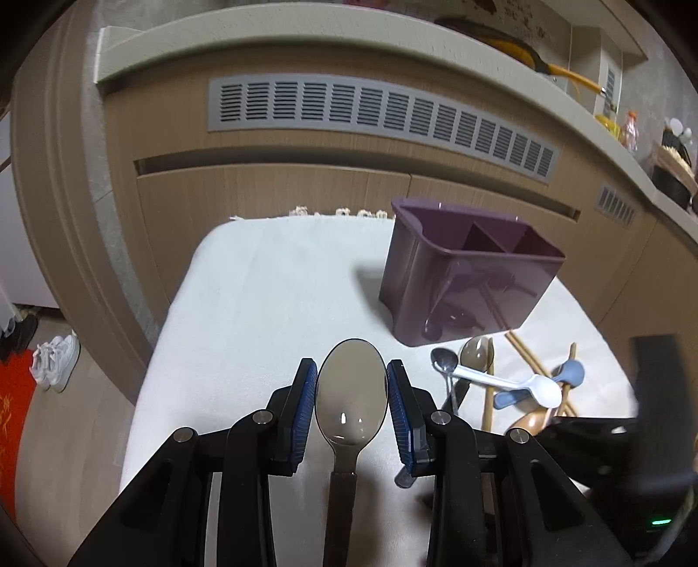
> Camera distance of the surface at column 402, row 431, in m?
Approximately 0.080 metres.
> Camera distance of the surface at column 371, row 77, in m?
Approximately 0.264 metres.
> Camera distance of the surface at column 340, row 359, in m?
Approximately 0.128 metres.
> Camera distance of the surface at column 413, row 485, in m?
Approximately 0.143 metres.
> Camera distance of the surface at column 200, row 85, in m?
Approximately 0.234 metres.
